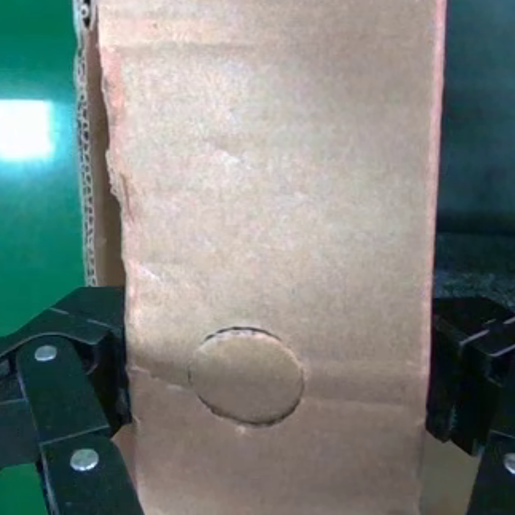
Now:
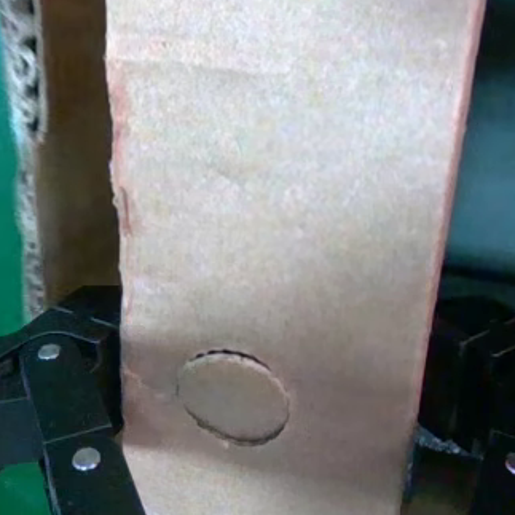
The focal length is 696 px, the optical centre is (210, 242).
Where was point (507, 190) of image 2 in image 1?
hidden
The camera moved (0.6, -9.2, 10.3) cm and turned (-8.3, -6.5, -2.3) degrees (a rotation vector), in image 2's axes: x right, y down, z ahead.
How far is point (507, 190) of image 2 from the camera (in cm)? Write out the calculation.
Same point in image 1: hidden, so can't triangulate
Depth by eye ≈ 33.3 cm
